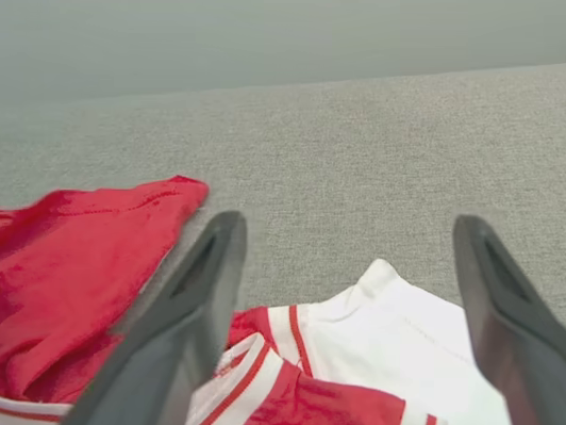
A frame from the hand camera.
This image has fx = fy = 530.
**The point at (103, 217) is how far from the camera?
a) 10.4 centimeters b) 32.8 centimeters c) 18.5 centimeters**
b

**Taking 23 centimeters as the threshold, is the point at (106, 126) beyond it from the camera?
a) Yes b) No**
a

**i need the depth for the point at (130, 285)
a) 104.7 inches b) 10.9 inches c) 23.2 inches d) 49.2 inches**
b

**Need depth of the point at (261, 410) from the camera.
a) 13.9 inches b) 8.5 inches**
b

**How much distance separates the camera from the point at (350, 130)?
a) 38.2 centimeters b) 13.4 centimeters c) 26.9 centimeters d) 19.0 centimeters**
a

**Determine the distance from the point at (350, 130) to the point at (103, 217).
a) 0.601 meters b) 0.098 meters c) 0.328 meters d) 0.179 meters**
d

